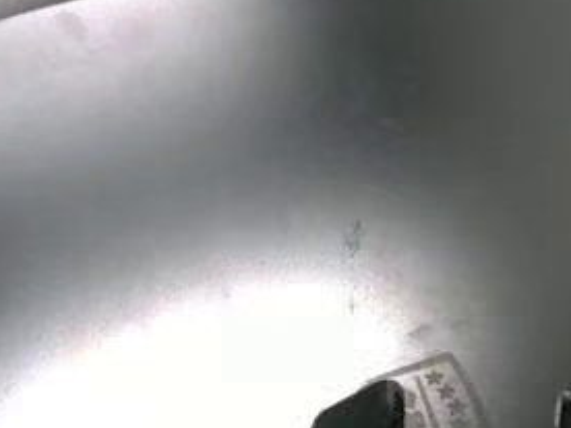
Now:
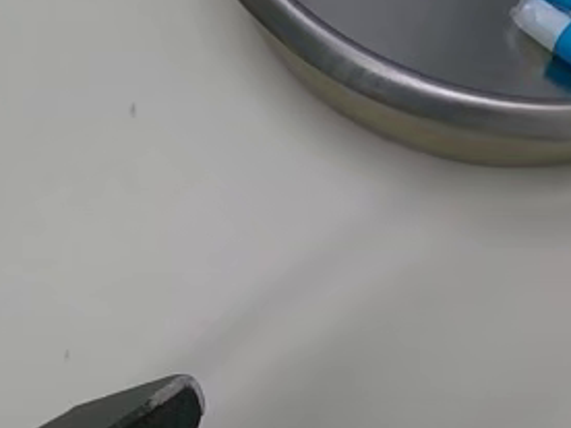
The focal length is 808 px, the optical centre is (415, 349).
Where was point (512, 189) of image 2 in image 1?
out of view
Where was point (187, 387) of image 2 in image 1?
on the gripper
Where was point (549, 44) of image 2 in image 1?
out of view
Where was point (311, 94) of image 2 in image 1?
out of view
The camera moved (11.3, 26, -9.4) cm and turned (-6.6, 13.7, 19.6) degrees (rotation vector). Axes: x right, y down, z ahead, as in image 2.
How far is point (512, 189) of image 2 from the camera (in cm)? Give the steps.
In image 1: out of view, so can't triangulate
Depth by eye ≈ 16.0 cm
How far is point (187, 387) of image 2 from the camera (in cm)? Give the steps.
In image 1: it moves with the camera, so can't triangulate
Depth by eye ≈ 9.8 cm
